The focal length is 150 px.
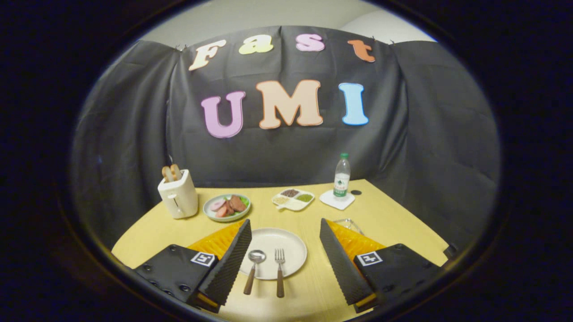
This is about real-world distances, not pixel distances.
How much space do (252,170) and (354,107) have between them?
735 millimetres

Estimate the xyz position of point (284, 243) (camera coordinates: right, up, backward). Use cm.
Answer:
(-1.3, -25.0, -36.5)

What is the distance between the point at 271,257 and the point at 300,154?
617 mm

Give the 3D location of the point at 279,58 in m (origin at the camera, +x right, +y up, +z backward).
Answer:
(-0.058, 0.740, -0.634)

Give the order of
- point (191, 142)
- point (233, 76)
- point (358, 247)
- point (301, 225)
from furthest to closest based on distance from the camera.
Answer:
point (191, 142)
point (233, 76)
point (301, 225)
point (358, 247)

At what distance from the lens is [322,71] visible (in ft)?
2.169

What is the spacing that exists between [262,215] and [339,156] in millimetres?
564

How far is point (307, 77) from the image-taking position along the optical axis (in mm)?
677

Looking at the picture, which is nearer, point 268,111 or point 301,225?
point 301,225

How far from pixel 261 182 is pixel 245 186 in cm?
10.3

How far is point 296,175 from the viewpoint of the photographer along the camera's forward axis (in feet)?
2.775

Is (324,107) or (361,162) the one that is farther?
(361,162)

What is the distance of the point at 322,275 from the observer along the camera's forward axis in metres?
0.244

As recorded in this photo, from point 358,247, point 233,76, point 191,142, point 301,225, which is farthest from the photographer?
point 191,142

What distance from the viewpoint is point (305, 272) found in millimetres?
259

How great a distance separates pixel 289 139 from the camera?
0.785 meters

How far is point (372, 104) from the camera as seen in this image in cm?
71.6

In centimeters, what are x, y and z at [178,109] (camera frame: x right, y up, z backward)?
(-75.6, 45.0, -71.3)

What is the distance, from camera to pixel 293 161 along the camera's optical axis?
822 mm

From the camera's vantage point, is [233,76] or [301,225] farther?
[233,76]

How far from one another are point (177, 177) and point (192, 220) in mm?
219

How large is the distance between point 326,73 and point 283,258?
3.247 ft

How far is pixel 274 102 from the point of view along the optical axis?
721 mm
